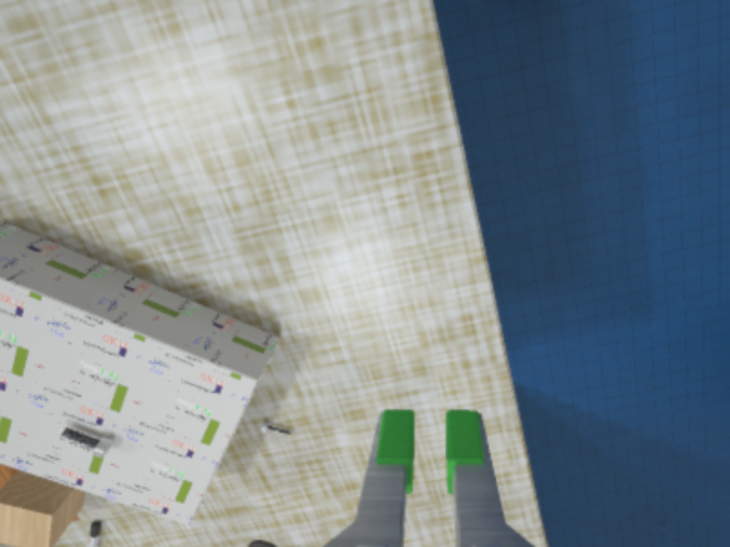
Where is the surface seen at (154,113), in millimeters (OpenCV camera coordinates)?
(-111, -88, 287)

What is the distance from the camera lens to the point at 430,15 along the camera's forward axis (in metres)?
0.248

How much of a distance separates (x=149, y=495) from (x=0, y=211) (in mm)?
195

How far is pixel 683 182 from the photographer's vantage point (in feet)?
2.824

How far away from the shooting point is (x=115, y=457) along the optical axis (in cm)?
32.9

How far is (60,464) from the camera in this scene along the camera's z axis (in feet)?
1.100

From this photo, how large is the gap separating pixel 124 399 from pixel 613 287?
3.040 feet

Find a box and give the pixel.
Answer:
(78, 366)

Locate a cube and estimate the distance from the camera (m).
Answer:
[31, 511], 0.367 m

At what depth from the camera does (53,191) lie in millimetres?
313

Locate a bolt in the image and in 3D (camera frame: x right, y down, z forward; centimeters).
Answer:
(89, 441), at (-15.8, 9.8, 31.5)

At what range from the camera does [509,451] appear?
358 millimetres

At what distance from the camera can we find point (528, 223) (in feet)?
3.053

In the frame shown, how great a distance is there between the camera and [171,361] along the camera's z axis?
294mm

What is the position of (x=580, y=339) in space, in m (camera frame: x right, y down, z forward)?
(0.474, 0.144, 1.020)
